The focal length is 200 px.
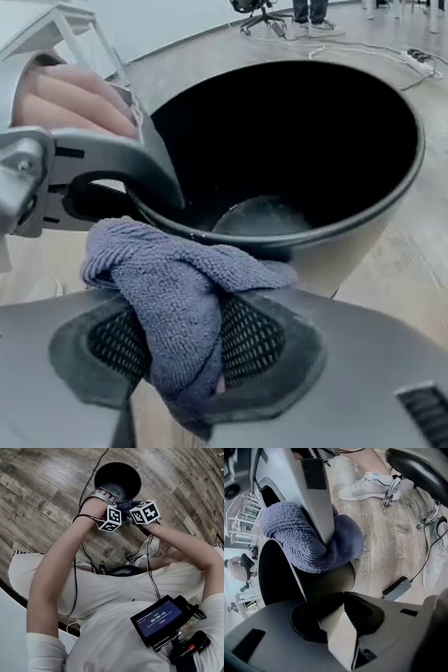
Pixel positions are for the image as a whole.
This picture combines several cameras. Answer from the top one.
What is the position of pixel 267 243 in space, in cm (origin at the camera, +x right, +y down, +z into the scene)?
(2.1, 1.0, 9.9)

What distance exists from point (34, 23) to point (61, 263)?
1.284 m

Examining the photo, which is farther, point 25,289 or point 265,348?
point 25,289

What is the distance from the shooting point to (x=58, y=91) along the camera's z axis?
0.224ft

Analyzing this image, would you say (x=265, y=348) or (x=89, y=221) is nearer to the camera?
(x=265, y=348)

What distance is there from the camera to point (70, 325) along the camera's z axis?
52mm

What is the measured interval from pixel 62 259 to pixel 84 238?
0.083 m

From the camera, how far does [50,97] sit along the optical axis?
0.067 m

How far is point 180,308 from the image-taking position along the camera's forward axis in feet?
0.274

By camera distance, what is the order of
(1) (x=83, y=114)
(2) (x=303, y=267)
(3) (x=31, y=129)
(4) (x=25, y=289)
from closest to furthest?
(3) (x=31, y=129) → (1) (x=83, y=114) → (2) (x=303, y=267) → (4) (x=25, y=289)

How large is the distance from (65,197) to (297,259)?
0.464 ft

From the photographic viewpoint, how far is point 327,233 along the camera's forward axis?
9.4 centimetres

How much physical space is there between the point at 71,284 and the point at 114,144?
44.6 centimetres

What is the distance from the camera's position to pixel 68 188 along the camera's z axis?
3.75 inches

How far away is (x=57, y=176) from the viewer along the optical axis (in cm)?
8.1

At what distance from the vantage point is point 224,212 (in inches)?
9.87

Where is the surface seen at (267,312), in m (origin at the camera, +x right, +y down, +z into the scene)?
(0.017, 0.034, 0.078)

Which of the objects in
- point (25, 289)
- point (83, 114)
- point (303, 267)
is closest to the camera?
point (83, 114)

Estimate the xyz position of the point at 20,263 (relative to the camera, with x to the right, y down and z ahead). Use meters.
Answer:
(-0.615, 0.164, 0.441)

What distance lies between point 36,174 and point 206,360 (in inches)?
4.86

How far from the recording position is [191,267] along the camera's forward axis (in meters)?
0.086

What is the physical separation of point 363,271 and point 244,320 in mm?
276

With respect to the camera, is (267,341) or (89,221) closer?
(267,341)
